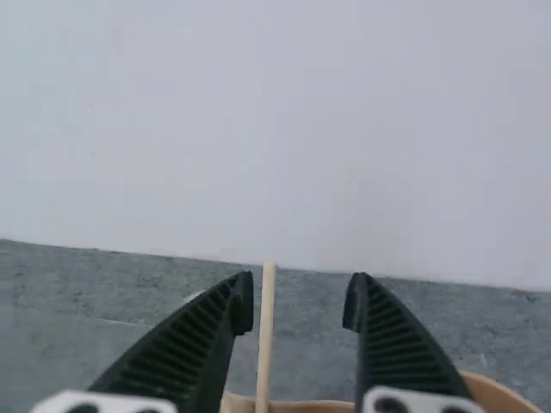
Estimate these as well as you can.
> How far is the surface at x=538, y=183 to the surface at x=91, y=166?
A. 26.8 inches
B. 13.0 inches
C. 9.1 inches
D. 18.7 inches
D
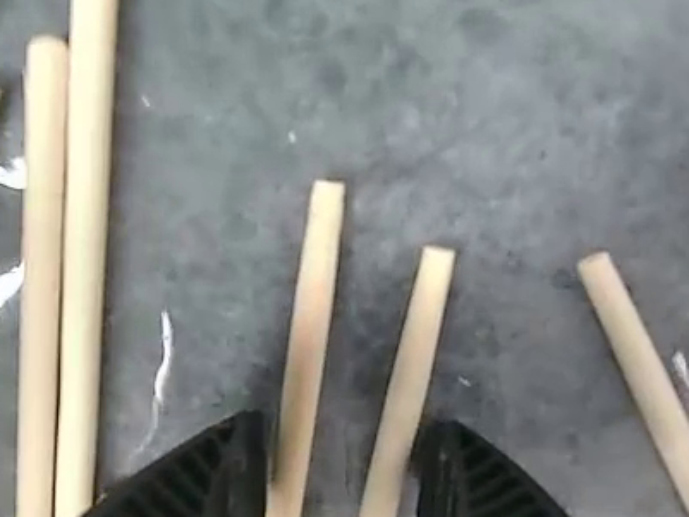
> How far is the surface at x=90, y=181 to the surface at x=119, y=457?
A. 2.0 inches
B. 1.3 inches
A
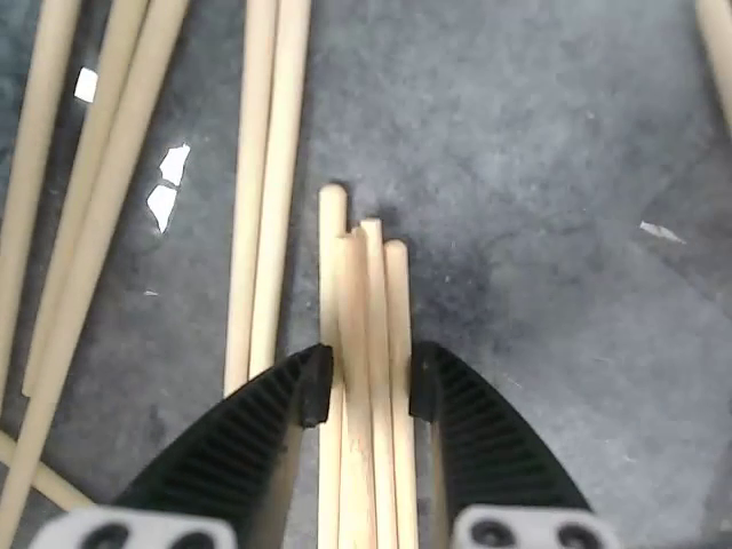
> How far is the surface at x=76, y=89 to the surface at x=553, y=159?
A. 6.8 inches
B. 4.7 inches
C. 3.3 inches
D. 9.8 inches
B
